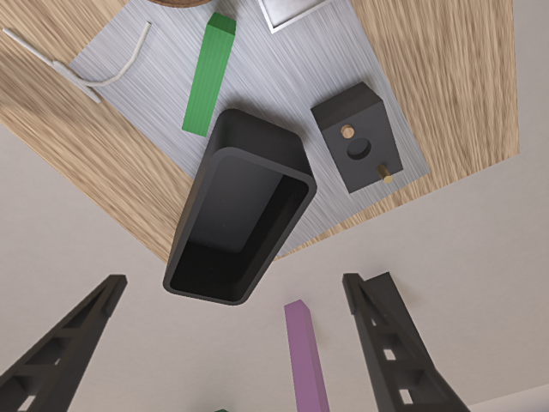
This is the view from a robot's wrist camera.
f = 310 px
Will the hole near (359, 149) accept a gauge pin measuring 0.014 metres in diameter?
yes
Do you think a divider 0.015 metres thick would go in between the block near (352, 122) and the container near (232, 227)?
yes
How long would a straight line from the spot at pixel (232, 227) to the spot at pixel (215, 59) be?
approximately 0.257 metres
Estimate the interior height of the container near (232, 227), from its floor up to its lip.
approximately 0.091 metres
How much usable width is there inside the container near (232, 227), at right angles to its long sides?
approximately 0.096 metres
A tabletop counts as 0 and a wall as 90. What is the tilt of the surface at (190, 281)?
approximately 90 degrees
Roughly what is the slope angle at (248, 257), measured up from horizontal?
approximately 90 degrees
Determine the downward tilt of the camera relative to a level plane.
approximately 53 degrees
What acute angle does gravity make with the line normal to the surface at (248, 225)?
approximately 1 degree
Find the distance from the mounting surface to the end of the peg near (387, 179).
approximately 0.024 metres
